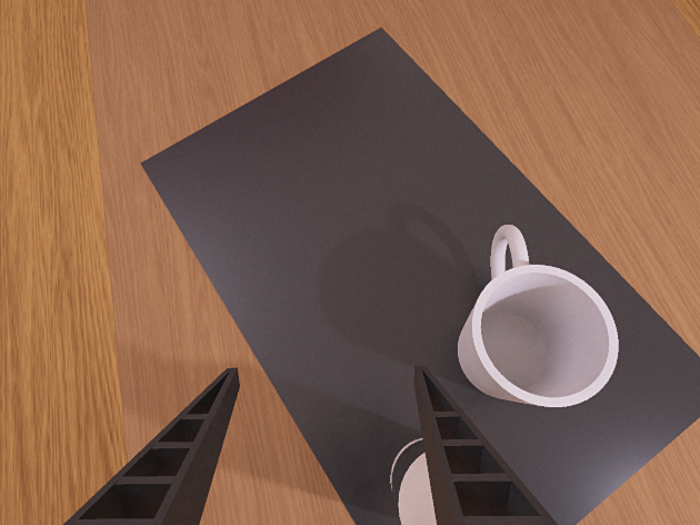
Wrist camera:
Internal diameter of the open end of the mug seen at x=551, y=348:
2.8 in
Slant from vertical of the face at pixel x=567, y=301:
5 degrees
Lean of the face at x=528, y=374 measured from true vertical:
90 degrees
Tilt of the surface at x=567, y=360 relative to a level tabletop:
85 degrees
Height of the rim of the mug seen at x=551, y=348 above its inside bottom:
3.0 in
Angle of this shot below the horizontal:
70 degrees
